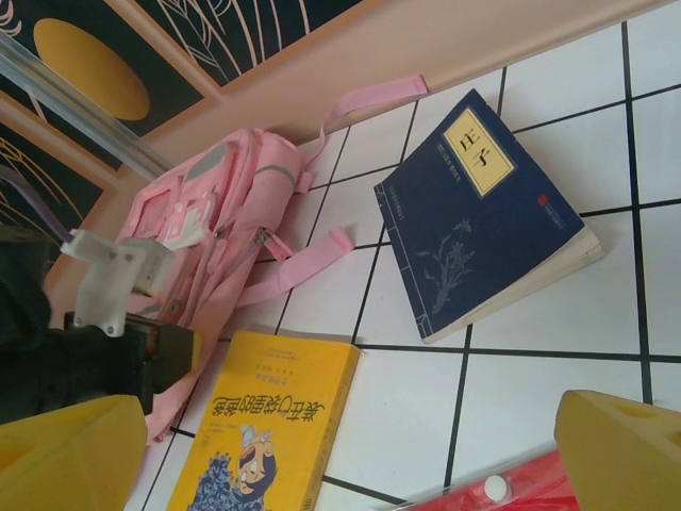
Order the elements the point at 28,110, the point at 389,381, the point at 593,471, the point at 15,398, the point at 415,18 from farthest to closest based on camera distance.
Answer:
the point at 28,110
the point at 415,18
the point at 389,381
the point at 15,398
the point at 593,471

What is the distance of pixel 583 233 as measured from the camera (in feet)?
0.798

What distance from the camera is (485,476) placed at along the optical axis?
0.237 meters

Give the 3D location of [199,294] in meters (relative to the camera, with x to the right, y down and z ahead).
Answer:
(-0.155, 0.038, 0.464)

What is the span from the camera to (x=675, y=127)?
27.8 centimetres

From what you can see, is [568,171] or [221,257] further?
[221,257]

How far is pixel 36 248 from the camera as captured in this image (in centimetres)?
24.3

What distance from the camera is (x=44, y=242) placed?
0.251 metres

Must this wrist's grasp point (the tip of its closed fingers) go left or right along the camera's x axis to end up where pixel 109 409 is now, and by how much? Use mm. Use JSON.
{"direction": "left", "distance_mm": 48}

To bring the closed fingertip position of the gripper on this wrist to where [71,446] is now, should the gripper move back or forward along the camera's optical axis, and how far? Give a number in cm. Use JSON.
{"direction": "back", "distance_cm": 2.3}

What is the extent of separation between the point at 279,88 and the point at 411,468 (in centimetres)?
49.1

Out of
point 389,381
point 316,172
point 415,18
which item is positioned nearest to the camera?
point 389,381

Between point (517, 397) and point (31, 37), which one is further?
point (31, 37)

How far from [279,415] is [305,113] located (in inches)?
16.48

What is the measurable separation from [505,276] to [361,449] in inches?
6.08

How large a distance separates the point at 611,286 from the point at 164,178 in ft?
2.094

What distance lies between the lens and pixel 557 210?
0.257 m

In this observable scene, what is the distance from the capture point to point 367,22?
1.494 ft

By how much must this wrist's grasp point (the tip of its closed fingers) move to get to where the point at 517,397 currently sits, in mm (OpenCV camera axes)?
(104, 47, 156)

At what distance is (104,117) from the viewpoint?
28.46 inches

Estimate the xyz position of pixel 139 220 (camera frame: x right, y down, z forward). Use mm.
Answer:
(-330, -64, 689)

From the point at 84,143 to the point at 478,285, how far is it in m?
0.729

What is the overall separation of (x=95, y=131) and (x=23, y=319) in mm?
593

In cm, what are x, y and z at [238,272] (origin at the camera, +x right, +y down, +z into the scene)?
(-11.0, 1.3, 45.6)

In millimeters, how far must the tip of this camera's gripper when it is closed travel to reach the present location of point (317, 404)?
238

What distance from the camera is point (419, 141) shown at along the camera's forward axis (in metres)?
0.438

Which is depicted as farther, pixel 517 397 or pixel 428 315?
pixel 428 315
